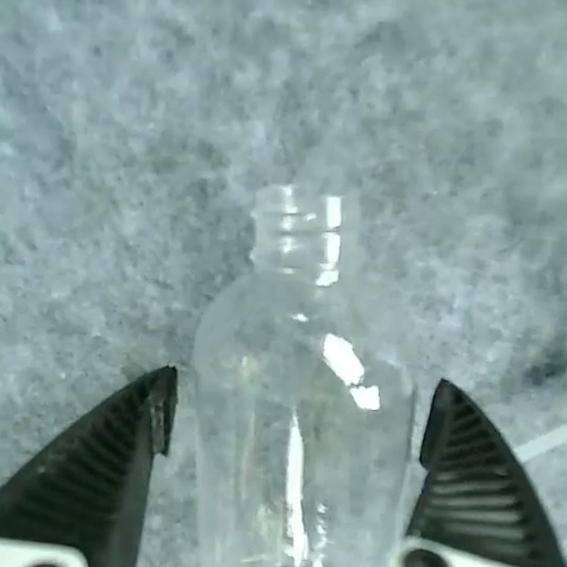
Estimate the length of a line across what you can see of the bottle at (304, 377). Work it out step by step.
Physical span ~ 4.9 cm
Opposite edges: (197, 377), (409, 377)
Apparent span = 409 - 197 = 212 px
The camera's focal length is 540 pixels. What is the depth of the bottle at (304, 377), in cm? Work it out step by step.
Distance from the camera = focal length * physical span / apparent span = 540 * 4.9 / 212 = 12.5 cm
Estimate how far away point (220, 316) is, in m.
0.117
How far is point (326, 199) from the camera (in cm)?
11.2
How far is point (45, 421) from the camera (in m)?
0.125
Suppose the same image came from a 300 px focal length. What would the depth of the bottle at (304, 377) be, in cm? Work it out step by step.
Distance from the camera = focal length * physical span / apparent span = 300 * 4.9 / 212 = 6.9 cm
